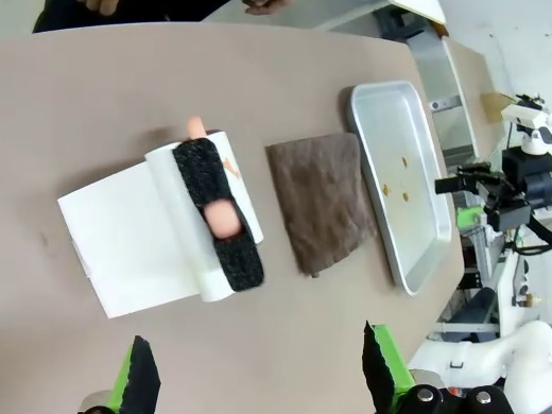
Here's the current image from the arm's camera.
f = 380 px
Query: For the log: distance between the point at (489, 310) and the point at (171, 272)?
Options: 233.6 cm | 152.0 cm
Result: 233.6 cm
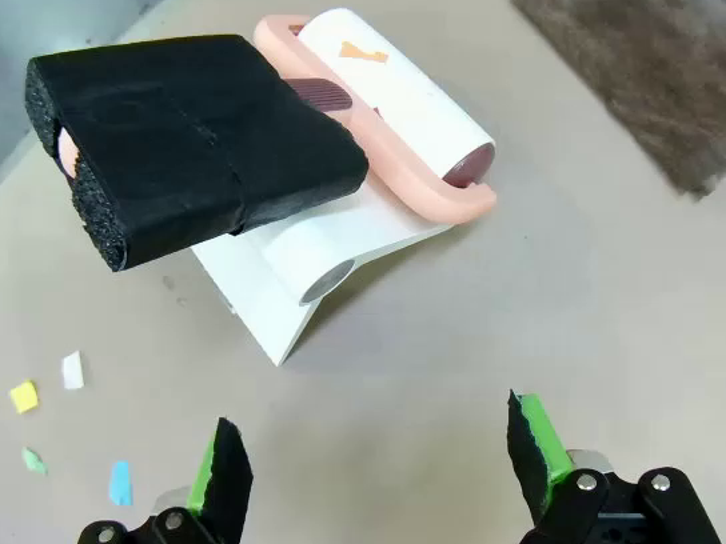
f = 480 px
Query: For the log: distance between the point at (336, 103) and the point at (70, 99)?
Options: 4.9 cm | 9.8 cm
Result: 9.8 cm
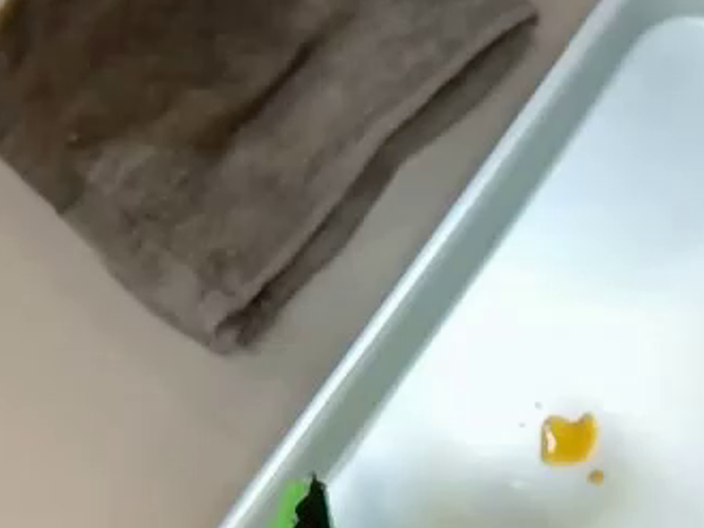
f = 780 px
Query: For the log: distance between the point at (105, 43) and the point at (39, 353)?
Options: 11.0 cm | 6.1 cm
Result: 11.0 cm
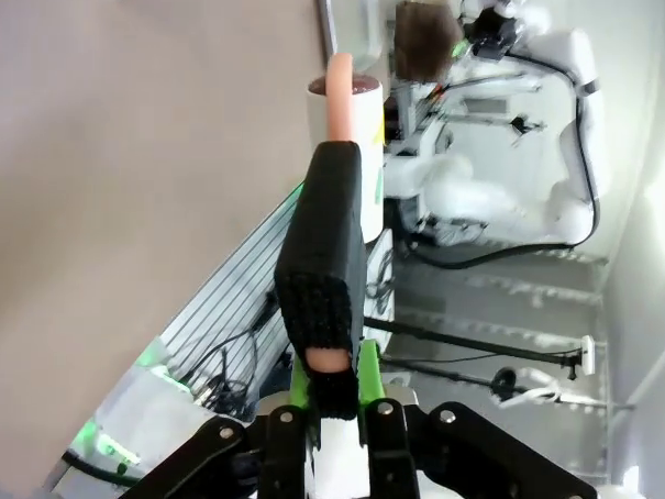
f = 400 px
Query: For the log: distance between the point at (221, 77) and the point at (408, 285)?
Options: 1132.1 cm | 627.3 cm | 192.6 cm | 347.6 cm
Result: 347.6 cm
